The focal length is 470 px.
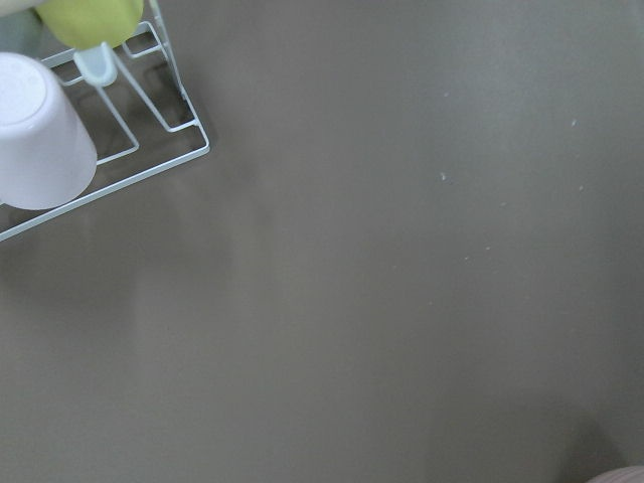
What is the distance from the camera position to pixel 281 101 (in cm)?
45.2

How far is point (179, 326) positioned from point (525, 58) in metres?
0.450

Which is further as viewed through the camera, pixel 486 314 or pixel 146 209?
pixel 486 314

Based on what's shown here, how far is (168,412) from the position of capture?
0.397m

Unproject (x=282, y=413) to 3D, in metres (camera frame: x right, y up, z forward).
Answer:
(-0.036, -0.149, 0.413)

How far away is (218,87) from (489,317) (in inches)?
13.49

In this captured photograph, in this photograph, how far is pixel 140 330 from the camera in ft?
1.320

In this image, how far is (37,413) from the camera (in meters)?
0.380

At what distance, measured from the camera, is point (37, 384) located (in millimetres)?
383

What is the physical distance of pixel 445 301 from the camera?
17.84 inches

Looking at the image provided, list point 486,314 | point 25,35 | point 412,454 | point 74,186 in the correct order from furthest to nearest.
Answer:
point 486,314
point 412,454
point 74,186
point 25,35

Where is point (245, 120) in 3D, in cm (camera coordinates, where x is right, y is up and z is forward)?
(-7.3, 11.7, 44.3)

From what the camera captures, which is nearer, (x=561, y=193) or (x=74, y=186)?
(x=74, y=186)

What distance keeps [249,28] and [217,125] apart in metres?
0.104

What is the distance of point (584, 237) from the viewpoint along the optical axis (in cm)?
48.9

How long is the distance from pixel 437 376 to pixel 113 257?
31.3 centimetres

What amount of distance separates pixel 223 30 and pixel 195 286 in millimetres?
247

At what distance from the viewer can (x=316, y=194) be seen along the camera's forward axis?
1.461ft

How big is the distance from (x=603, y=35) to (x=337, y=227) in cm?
38.6

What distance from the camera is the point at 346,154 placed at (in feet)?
1.496

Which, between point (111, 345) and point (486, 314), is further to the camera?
point (486, 314)

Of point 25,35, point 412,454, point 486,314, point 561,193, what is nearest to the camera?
point 25,35

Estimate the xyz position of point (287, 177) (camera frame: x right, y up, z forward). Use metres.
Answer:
(-0.033, 0.063, 0.443)
